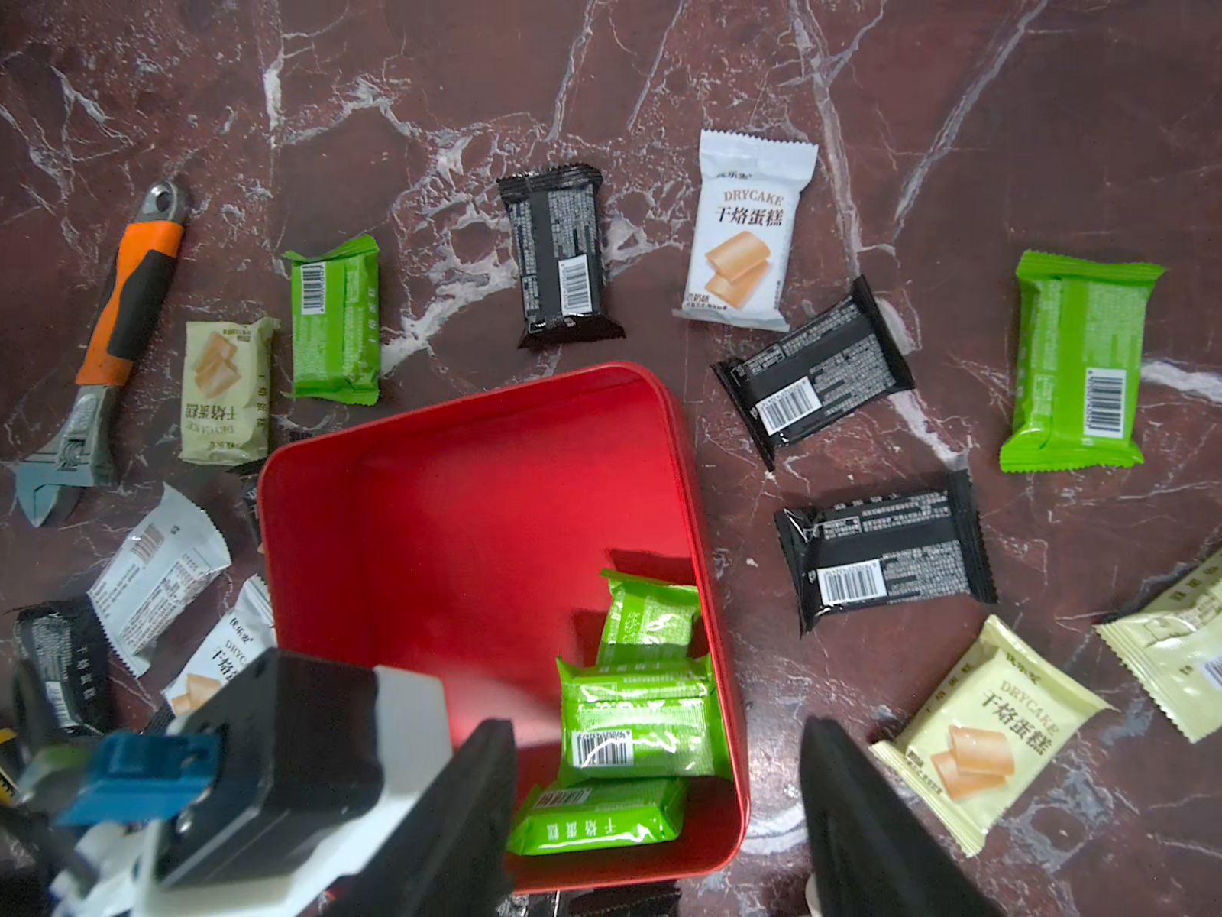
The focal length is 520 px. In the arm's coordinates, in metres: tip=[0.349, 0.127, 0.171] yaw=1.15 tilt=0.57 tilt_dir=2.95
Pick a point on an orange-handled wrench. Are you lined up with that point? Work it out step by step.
Orange-handled wrench: at (116, 333)
Going straight down, the gripper lands at: (702, 599)
Error right in the image ≈ -0.335 m
Error up in the image ≈ 0.126 m
Image right, in the arm's axes = (cos(yaw), sin(yaw)) = (cos(1.15), sin(1.15)) = (0.408, 0.913)
Image up, in the arm's axes = (-sin(yaw), cos(yaw)) = (-0.913, 0.408)
Move = error right × image right + error up × image up = -0.335 × (0.408, 0.913) + 0.126 × (-0.913, 0.408) = (-0.252, -0.254) m
Target = tip + move = (0.349, 0.127) + (-0.252, -0.254) = (0.097, -0.127) m
Length of the move = √((-0.252)² + (-0.254)²) = 0.358 m
Lined up (within 0.02 m)? 0.358 ≥ 0.02, so no
